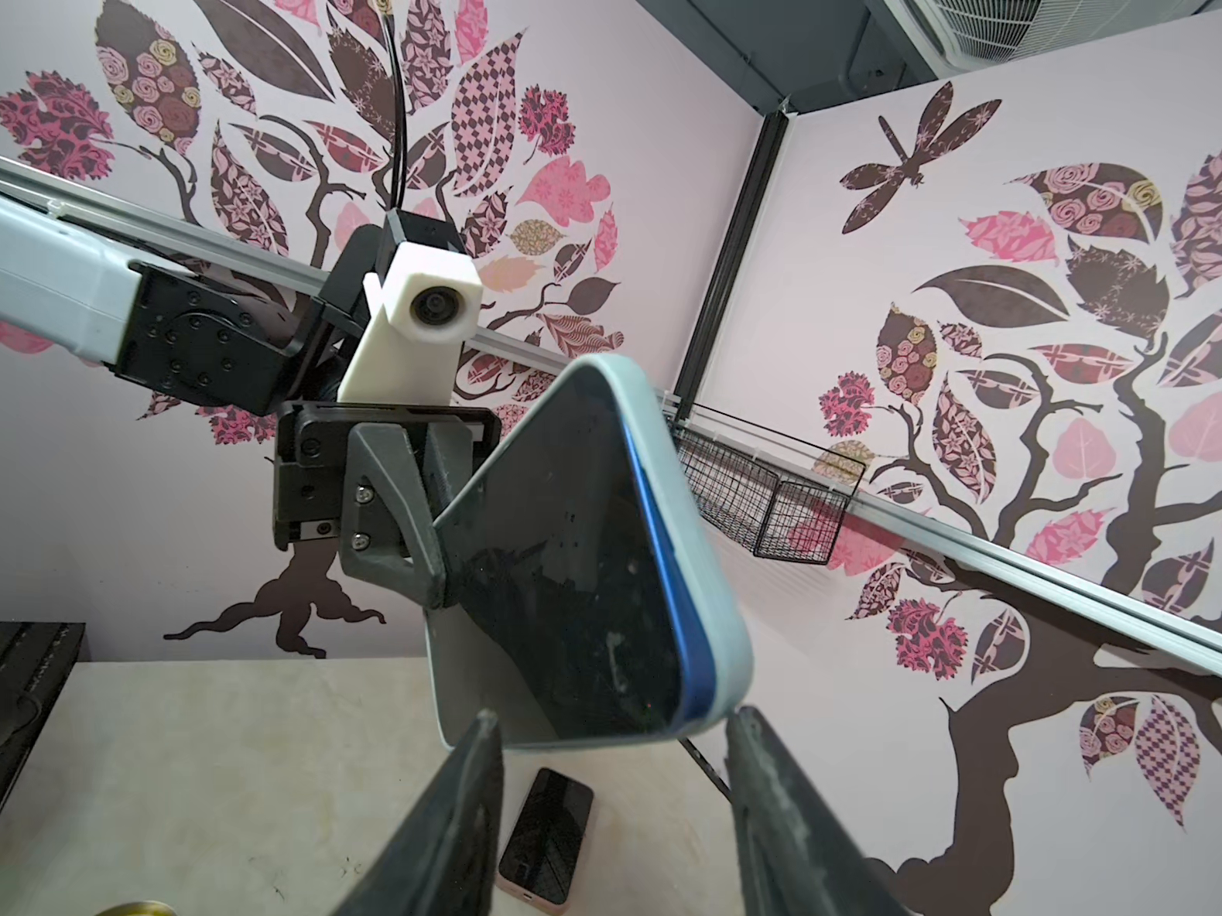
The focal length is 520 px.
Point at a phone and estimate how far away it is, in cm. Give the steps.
Position in the image: (539, 859)
Edges: (514, 826), (579, 853)
Size in the image = √((579 − 514)² + (853 − 826)²) = 70 px
Physical size ≈ 7.1 cm
Depth = focal length × physical size / size in the image = 520 × 7.1 / 70 = 52.7 cm
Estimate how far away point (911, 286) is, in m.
0.678
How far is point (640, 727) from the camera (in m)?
0.098
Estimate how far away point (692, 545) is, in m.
0.094
